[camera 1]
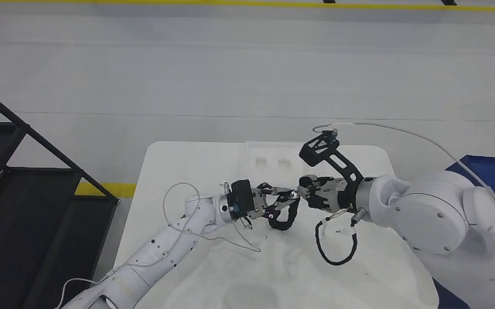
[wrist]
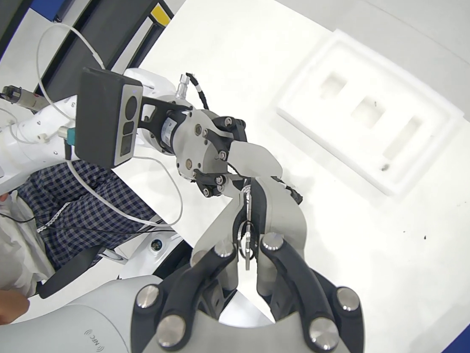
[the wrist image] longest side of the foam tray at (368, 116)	33.9 cm
